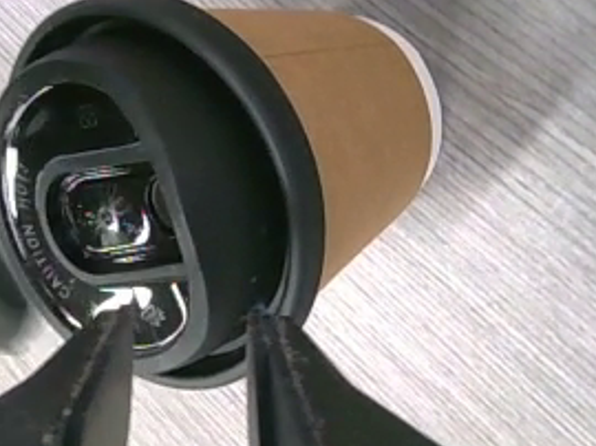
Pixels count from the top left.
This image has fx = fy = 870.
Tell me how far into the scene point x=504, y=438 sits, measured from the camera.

Depth: 26.4 centimetres.

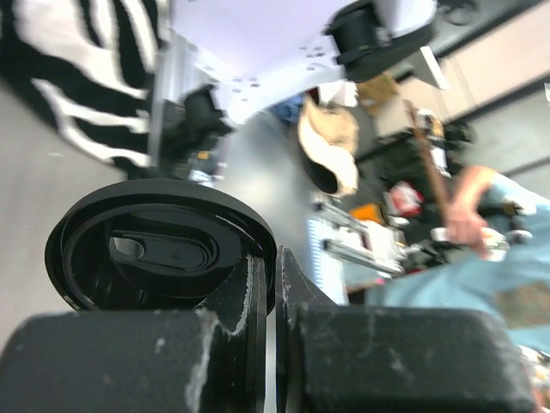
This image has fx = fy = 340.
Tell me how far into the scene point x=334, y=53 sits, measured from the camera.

Depth: 47.7 centimetres.

